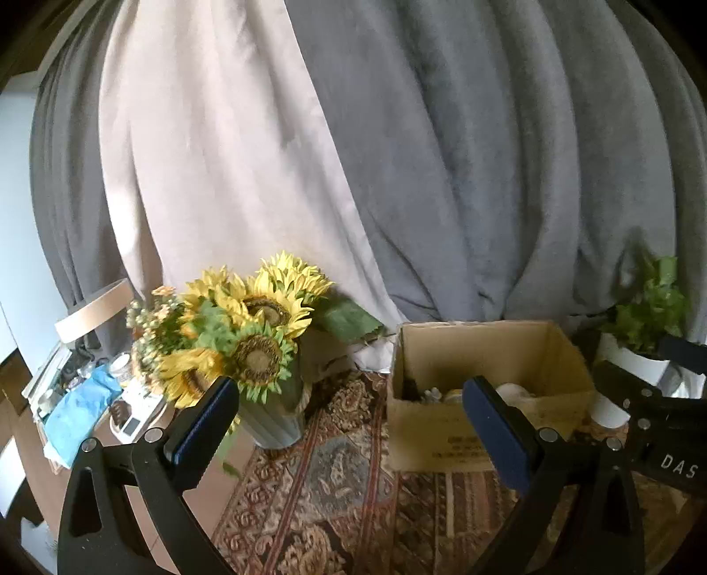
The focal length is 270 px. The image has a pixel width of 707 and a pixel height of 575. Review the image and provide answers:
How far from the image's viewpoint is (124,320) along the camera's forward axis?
532 millimetres

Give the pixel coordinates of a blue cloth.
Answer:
(75,416)

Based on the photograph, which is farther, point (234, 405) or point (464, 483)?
point (464, 483)

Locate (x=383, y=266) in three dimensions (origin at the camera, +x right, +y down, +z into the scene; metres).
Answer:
(0.055, -0.056, 0.454)

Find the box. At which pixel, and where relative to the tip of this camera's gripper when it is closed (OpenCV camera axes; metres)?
[442, 425], offset (0.092, 0.090, 0.110)

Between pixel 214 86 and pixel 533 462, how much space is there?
49.7 cm

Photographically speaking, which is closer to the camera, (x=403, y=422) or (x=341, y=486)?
(x=403, y=422)

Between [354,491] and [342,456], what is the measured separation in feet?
0.200

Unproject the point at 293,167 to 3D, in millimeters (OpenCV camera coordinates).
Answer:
(-74, -171, 317)

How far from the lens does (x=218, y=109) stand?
0.962ft

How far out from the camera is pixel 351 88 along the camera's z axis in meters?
0.271

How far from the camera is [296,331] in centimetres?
27.0

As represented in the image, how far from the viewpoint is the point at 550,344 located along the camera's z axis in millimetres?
310

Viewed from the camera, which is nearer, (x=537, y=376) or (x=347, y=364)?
(x=537, y=376)

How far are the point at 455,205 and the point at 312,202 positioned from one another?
0.184 meters

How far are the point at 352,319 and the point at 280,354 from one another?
15.9 centimetres

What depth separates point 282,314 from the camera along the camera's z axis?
0.301 metres

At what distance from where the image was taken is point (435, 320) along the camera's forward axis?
45.3 cm

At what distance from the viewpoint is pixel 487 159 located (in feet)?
0.889
